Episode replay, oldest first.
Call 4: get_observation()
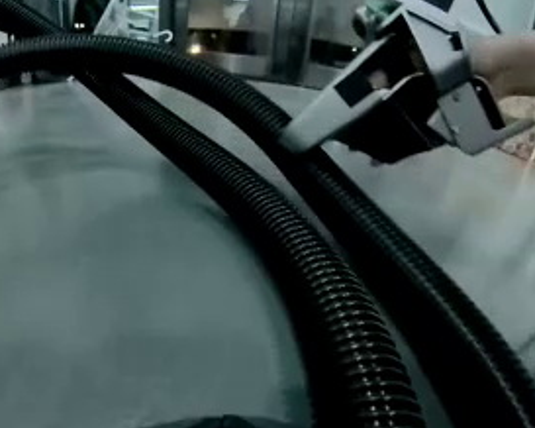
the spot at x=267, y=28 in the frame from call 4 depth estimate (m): 2.0
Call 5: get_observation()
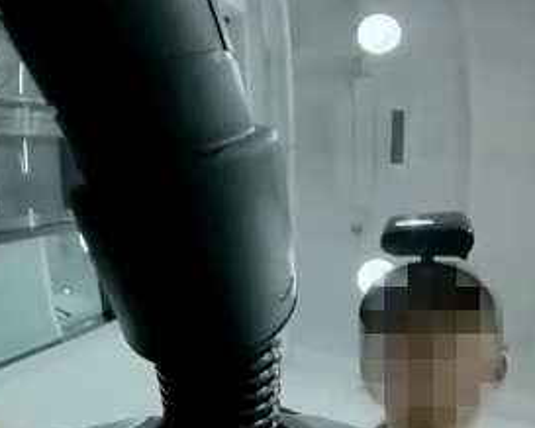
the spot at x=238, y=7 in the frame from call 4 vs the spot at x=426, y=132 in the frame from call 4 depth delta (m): 1.7
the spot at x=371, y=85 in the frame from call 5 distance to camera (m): 4.0
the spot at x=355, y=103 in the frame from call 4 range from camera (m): 0.2
